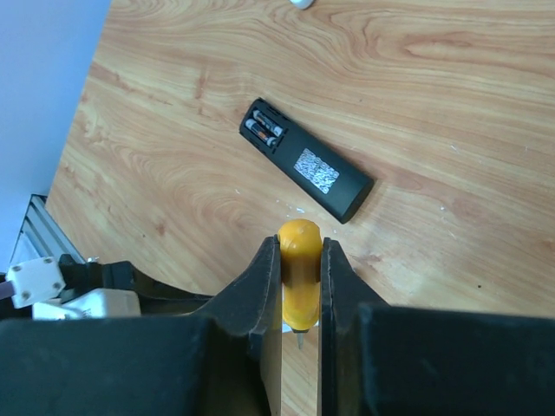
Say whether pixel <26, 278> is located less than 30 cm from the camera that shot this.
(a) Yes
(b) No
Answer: a
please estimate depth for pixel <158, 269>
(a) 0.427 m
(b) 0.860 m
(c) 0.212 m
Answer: a
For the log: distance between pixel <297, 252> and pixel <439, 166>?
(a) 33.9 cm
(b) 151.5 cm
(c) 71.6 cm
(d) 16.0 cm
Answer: d
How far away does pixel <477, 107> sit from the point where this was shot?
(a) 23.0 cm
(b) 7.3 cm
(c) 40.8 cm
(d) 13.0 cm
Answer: a
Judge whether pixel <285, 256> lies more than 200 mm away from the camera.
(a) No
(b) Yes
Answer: a
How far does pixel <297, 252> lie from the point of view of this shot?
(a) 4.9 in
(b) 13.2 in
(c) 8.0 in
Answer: a
